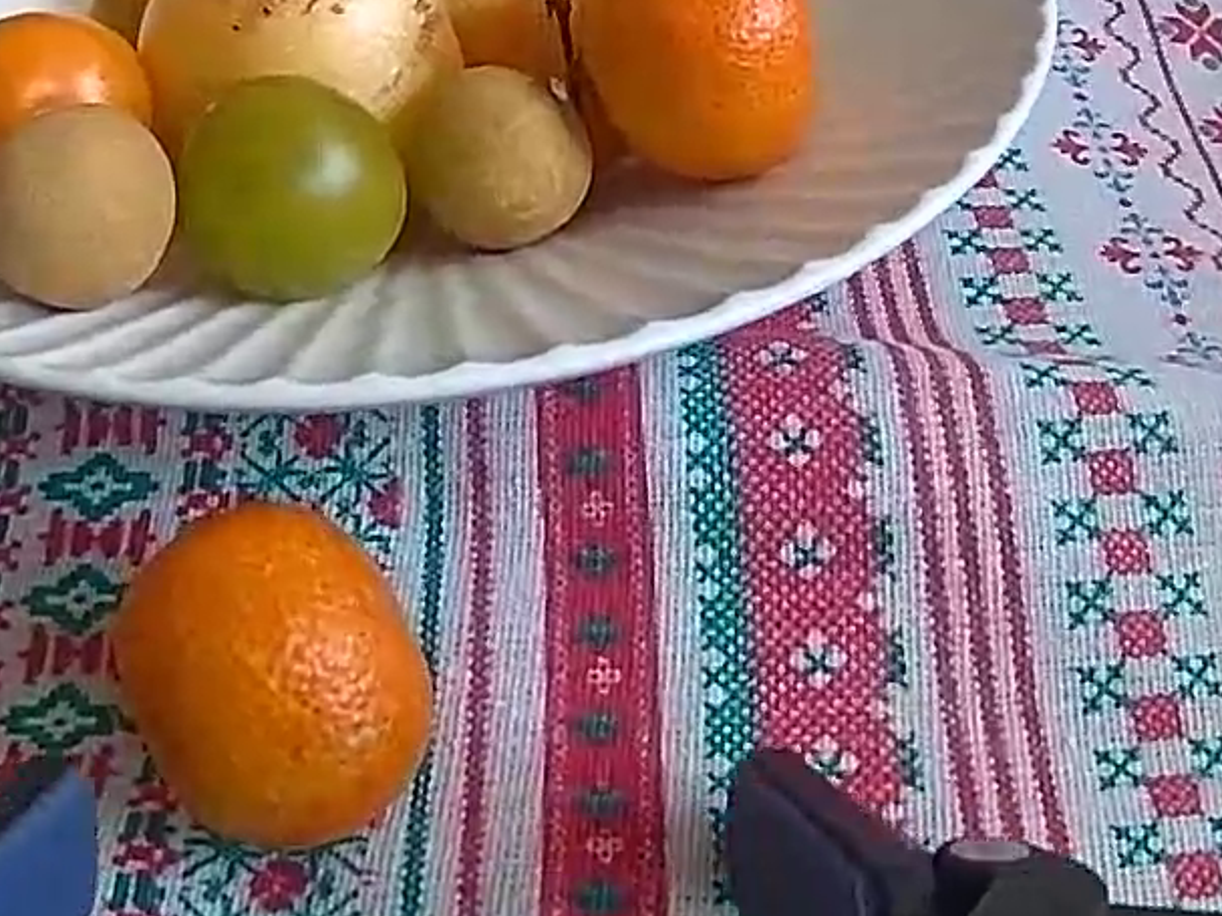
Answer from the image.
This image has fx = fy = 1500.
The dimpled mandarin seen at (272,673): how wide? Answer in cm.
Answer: About 3.1 cm.
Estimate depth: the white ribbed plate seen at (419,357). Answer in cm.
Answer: About 16.9 cm.
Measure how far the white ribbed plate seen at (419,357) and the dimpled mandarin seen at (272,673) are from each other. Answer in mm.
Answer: About 40 mm.
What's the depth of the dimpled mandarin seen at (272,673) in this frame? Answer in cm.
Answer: About 15.1 cm.
